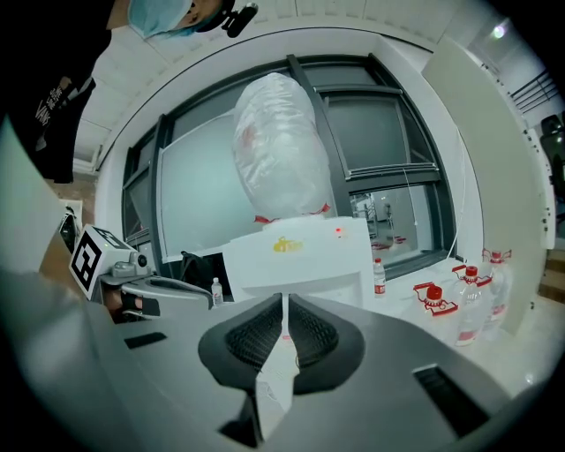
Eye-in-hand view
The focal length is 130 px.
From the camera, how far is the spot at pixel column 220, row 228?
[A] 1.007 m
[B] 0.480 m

A

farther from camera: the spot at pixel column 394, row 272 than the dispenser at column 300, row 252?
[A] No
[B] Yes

B

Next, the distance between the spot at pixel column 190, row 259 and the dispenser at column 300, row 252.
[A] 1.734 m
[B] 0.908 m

B

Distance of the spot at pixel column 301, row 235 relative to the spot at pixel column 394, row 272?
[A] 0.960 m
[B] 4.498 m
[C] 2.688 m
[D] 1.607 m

A

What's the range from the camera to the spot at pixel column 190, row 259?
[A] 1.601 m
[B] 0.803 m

B

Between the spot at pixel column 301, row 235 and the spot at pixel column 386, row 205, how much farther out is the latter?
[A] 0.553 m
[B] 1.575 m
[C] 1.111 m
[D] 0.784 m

D

